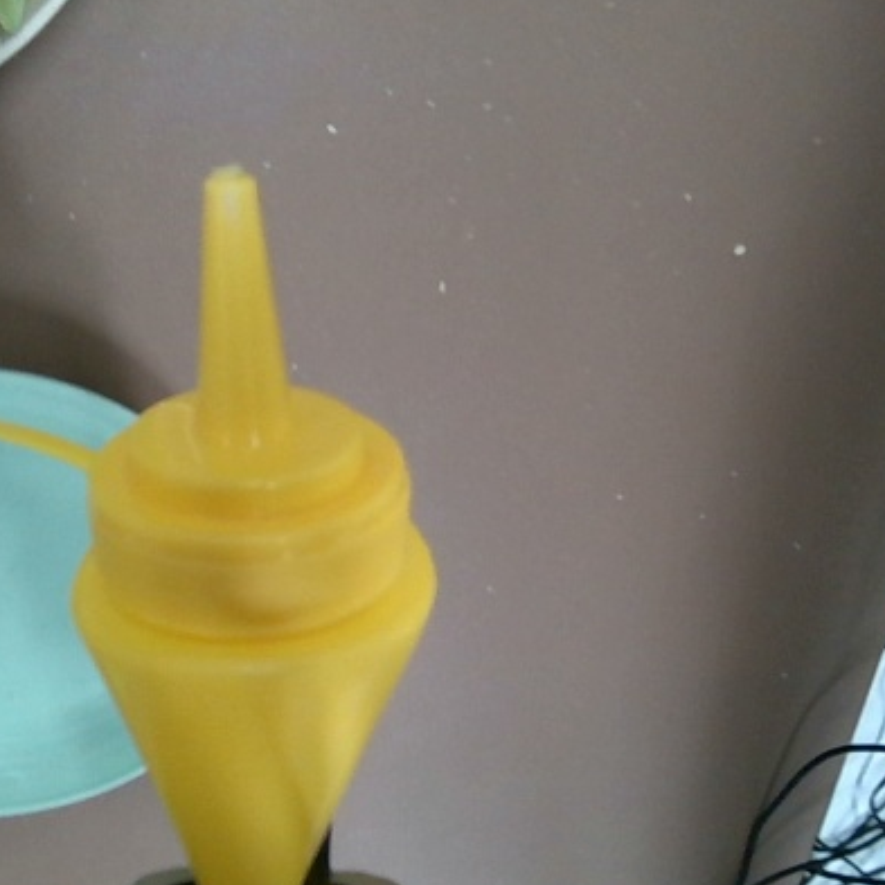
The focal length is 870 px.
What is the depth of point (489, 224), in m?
0.316
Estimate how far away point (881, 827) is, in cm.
62.1
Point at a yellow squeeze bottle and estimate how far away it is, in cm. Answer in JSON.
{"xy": [255, 591], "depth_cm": 11.7}
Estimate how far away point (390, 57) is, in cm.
27.9
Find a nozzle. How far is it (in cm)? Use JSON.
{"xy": [226, 410], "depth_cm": 11.4}
